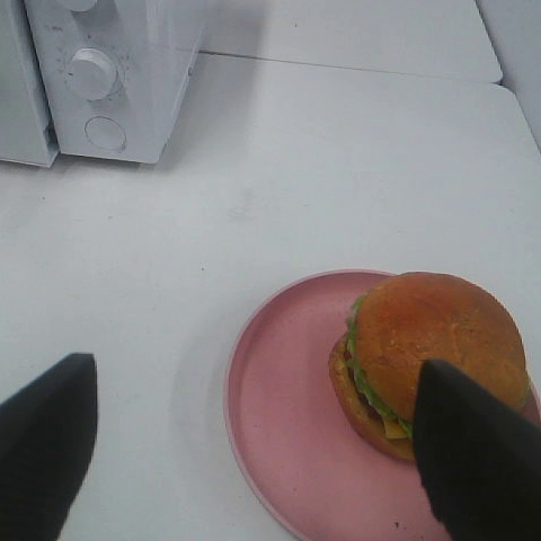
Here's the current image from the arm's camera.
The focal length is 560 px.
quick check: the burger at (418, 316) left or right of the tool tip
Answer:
right
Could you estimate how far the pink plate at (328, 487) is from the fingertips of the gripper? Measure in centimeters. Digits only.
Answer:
25.3
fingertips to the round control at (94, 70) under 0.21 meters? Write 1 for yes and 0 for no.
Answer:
0
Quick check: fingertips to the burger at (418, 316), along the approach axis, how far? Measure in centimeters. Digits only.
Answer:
18.5
